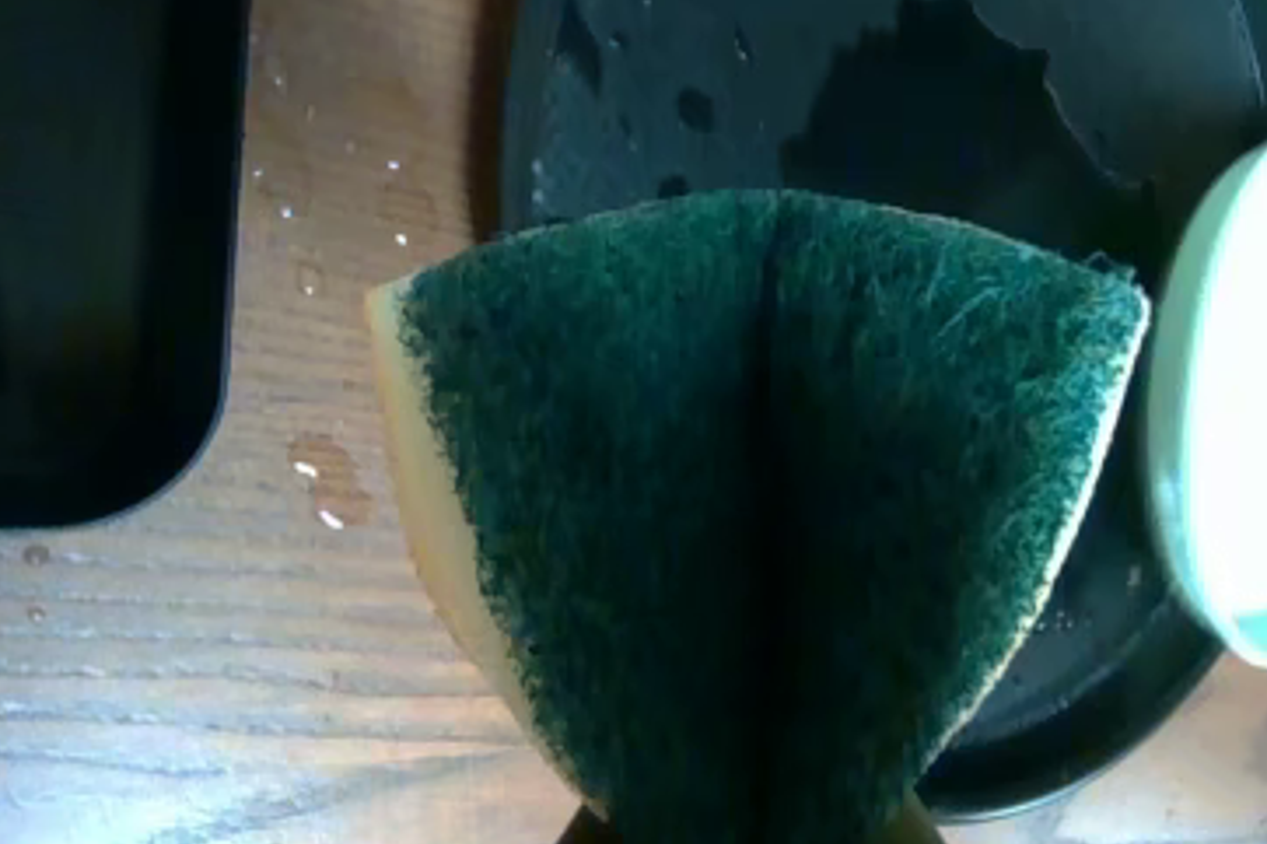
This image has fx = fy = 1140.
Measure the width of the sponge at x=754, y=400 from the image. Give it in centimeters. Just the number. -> 4.8
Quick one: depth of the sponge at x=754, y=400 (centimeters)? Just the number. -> 8.0
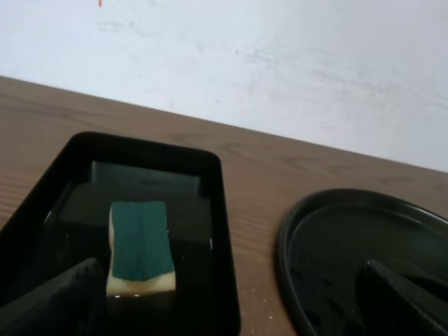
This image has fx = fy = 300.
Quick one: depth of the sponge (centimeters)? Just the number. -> 24.8
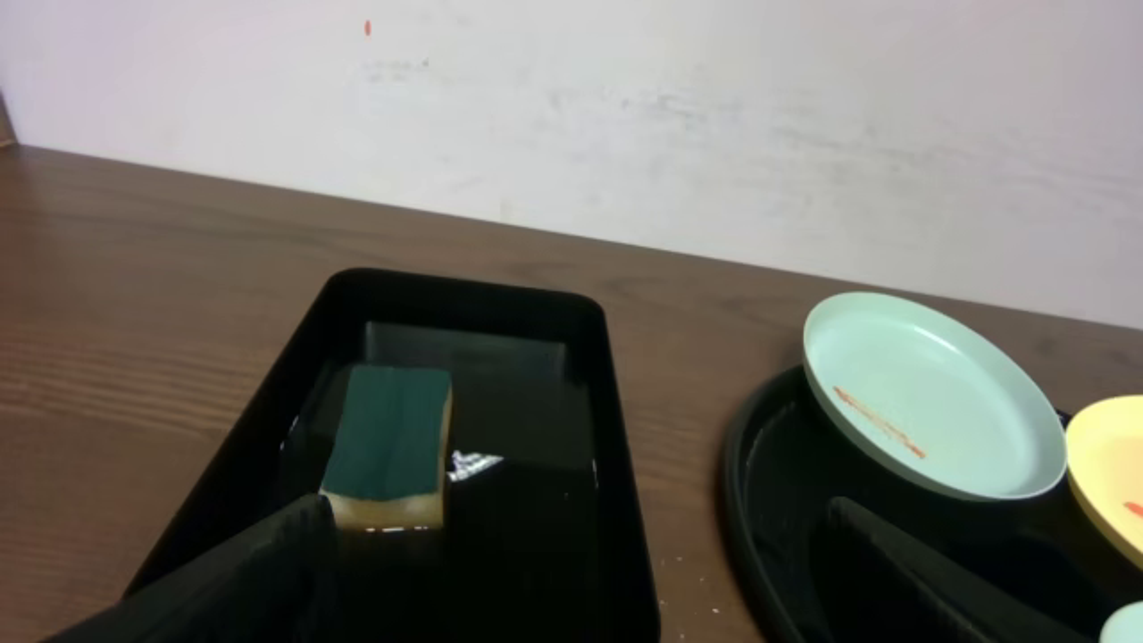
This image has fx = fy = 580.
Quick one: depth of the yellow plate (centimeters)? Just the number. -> 39.9
